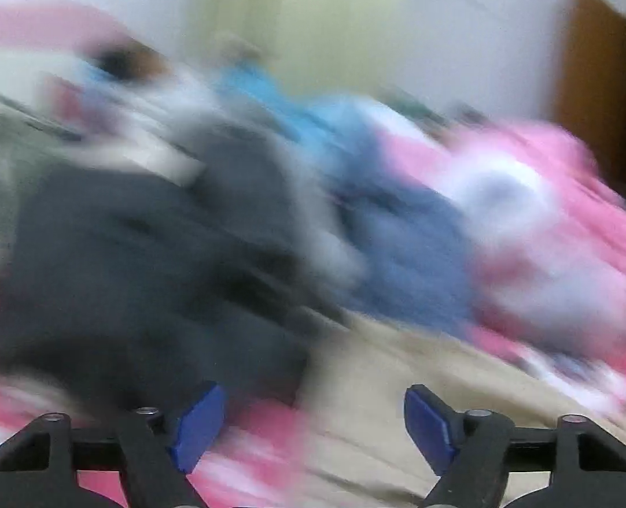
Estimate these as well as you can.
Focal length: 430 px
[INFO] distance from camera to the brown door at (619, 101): 2.0 metres
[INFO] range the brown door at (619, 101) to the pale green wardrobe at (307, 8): 1.9 metres
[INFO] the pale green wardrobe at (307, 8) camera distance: 2.0 metres
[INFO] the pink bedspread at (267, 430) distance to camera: 0.4 metres
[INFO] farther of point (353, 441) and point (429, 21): point (429, 21)
